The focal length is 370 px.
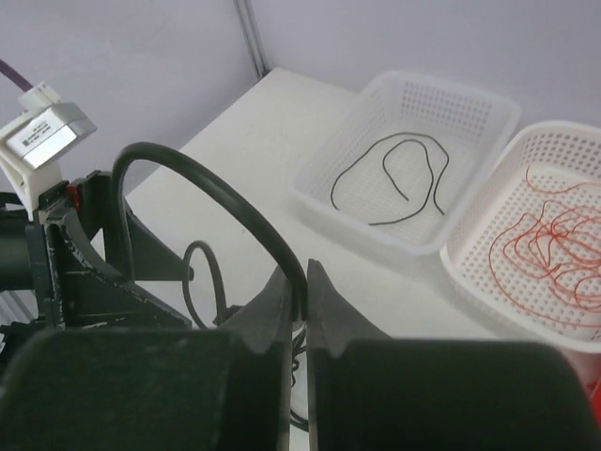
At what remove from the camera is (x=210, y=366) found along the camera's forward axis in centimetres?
3.3

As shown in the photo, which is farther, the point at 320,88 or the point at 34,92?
the point at 320,88

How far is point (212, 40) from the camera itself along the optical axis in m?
0.854

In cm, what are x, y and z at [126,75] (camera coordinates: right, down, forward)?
(-35.6, -31.4, 73.8)

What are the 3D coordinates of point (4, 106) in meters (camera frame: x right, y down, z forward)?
(-0.496, -0.206, 0.606)

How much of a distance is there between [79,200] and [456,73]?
0.640 meters

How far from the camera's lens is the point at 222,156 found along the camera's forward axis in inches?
31.84

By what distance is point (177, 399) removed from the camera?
0.031m

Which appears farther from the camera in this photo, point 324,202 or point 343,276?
point 324,202

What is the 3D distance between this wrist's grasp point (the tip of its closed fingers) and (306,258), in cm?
47.7

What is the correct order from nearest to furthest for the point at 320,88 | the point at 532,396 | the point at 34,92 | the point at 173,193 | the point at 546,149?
the point at 532,396
the point at 34,92
the point at 546,149
the point at 173,193
the point at 320,88

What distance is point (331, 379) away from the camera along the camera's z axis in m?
0.046

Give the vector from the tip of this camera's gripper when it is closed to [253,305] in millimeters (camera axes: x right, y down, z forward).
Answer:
(-11, 2, -53)

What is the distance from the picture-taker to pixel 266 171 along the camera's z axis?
758 millimetres

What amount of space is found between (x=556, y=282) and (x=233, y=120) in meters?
0.719

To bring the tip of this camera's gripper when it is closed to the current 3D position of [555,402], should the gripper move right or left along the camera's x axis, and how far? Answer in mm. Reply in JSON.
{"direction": "right", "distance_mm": 22}

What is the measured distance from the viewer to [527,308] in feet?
1.681

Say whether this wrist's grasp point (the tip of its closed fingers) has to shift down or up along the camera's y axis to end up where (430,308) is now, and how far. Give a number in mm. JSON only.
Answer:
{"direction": "down", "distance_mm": 99}

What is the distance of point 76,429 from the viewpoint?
0.096 ft

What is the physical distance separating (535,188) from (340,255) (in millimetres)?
351

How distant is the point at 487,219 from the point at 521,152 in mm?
128

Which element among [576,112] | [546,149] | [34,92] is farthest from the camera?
[546,149]

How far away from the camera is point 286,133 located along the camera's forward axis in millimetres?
813

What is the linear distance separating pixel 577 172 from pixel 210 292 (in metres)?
0.651

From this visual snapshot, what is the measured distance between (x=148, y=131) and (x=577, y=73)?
0.810 metres

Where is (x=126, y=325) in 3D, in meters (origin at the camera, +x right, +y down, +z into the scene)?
(-0.119, 0.065, 0.247)

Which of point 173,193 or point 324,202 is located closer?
point 324,202
